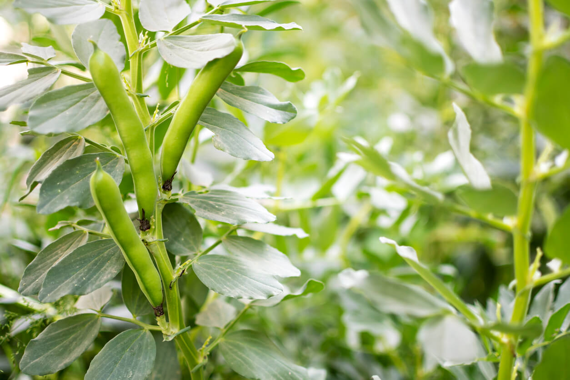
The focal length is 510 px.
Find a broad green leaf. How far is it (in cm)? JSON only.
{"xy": [248, 22], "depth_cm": 36.5}
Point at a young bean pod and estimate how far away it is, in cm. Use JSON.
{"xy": [127, 132], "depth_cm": 34.1}
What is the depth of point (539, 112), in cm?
28.7
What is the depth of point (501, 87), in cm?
29.6
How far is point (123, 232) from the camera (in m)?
0.334
